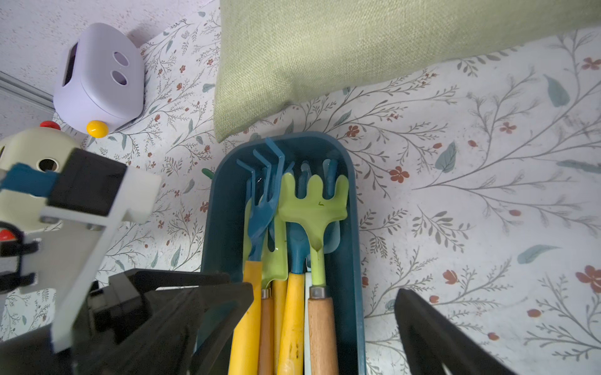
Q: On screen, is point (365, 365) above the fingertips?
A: no
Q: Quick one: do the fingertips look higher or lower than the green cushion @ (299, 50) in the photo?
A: lower
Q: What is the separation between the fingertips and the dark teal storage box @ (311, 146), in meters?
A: approximately 0.161 m
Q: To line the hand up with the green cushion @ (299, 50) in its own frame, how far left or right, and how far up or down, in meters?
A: 0.001 m left / 0.105 m up
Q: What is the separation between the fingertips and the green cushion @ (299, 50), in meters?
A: approximately 0.195 m
